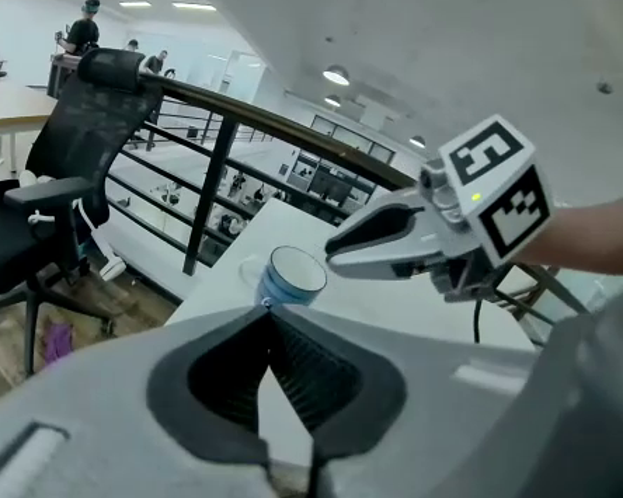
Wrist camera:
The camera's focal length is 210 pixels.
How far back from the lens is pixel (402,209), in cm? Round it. 21
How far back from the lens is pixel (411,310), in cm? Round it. 51
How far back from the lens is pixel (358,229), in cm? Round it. 23
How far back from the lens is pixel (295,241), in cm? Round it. 51
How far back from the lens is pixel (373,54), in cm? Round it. 338
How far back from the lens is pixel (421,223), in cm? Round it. 18
